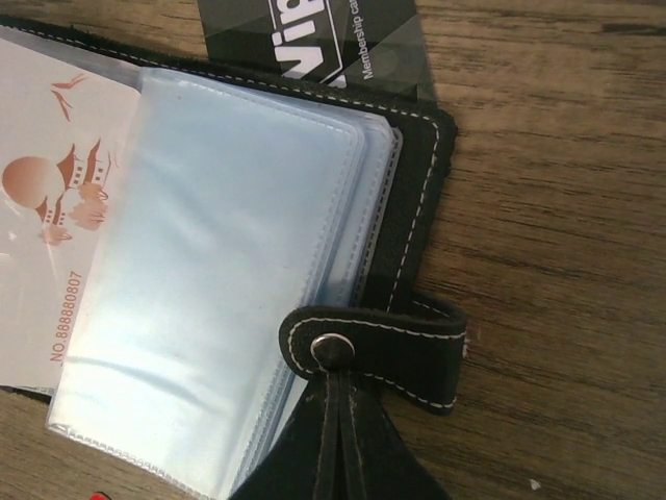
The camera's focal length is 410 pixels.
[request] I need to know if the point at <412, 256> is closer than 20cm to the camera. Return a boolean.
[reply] true
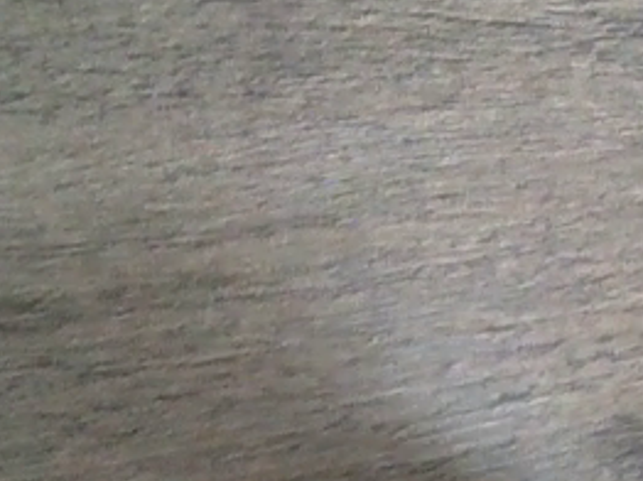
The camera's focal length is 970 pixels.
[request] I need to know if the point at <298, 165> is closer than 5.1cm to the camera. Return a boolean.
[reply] false
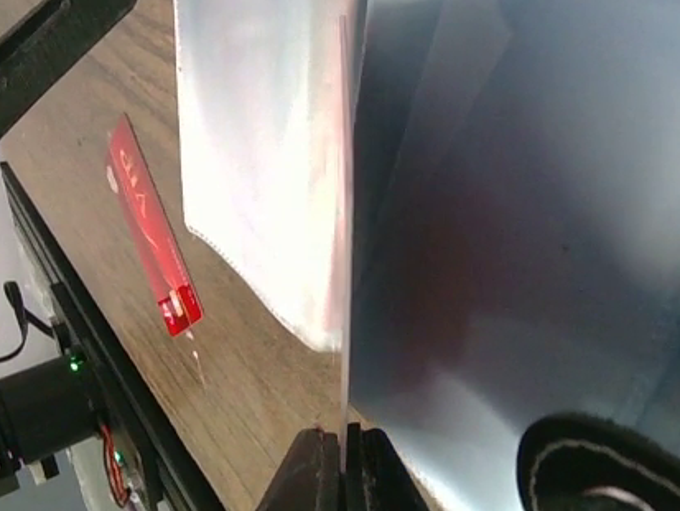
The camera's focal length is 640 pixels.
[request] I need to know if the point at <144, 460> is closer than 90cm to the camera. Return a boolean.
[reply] true
